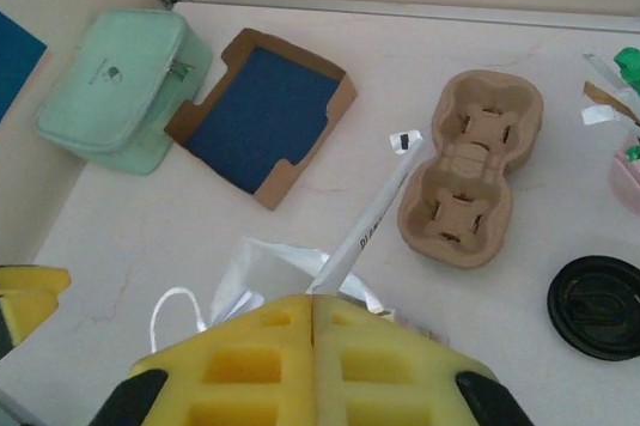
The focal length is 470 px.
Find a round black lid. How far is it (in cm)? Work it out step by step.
Pixel: (609, 306)
Opposite edges: (586, 353), (629, 265)
Size in pixels = √((629 - 586)² + (353 - 265)²) = 98 px
Actual size ≈ 9.1 cm
Distance from the camera = focal length · actual size / size in pixels = 470 · 9.1 / 98 = 43.6 cm
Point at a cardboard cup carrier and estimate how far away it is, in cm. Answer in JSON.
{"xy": [471, 168], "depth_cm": 48.6}
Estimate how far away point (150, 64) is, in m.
0.723
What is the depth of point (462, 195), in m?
0.516
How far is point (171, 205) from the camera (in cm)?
70.3
